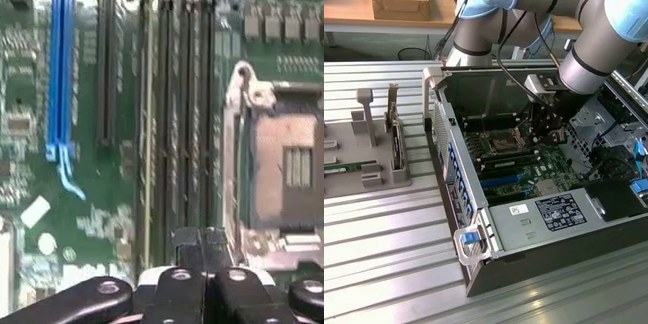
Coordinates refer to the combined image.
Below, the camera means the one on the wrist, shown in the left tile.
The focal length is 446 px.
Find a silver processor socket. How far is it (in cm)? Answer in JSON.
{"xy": [293, 169], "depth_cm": 22.2}
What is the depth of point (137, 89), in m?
0.212
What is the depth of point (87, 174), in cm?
20.9
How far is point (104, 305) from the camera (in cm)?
9.3
